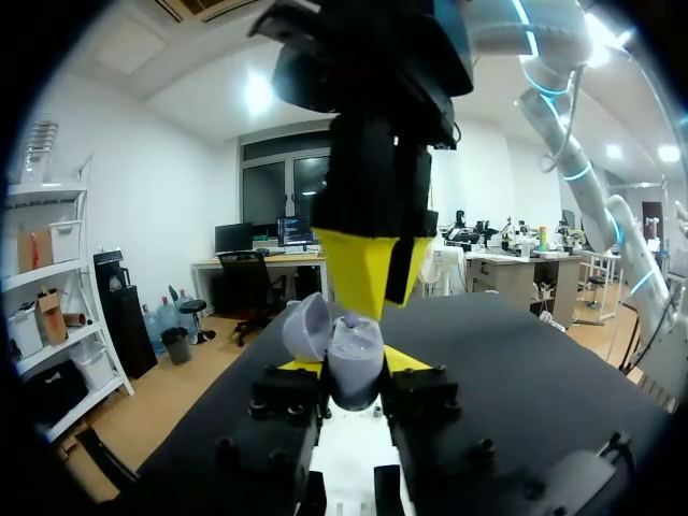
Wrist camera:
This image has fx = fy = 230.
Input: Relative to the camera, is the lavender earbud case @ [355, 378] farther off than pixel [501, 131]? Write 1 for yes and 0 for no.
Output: 0
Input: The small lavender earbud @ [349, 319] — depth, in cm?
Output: The camera is 10.4 cm from the small lavender earbud @ [349, 319].
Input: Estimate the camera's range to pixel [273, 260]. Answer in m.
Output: Close to 2.092 m.
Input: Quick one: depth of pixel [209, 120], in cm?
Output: About 195.5 cm.
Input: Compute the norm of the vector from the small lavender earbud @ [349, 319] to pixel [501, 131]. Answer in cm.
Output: Roughly 349.2 cm in a straight line.
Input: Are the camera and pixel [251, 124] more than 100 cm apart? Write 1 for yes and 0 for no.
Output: 1
